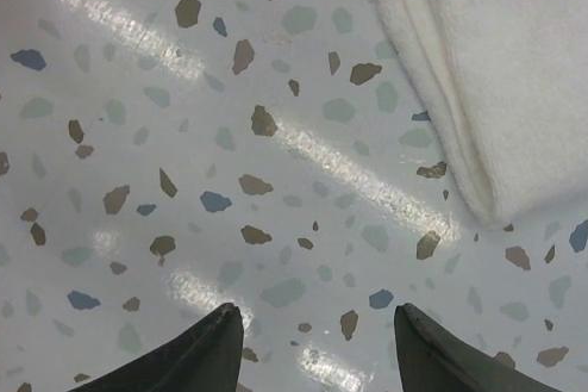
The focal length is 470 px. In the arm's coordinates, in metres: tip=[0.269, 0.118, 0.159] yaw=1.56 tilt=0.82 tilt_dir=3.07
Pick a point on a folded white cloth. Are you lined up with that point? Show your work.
Folded white cloth: at (550, 70)
Where the gripper would land if it went straight down: (303, 271)
Offset right in the image ≈ 0.139 m
Offset up in the image ≈ 0.116 m
Image right, in the arm's axes = (cos(yaw), sin(yaw)) = (cos(1.56), sin(1.56)) = (0.011, 1.000)
Image up, in the arm's axes = (-sin(yaw), cos(yaw)) = (-1.000, 0.011)
Move = offset right × image right + offset up × image up = 0.139 × (0.011, 1.000) + 0.116 × (-1.000, 0.011) = (-0.114, 0.140) m
Target = tip + move = (0.269, 0.118) + (-0.114, 0.140) = (0.155, 0.258) m
Length of the move = √((-0.114)² + 0.140²) = 0.181 m
Lined up (within 0.02 m)? 0.181 ≥ 0.02, so no
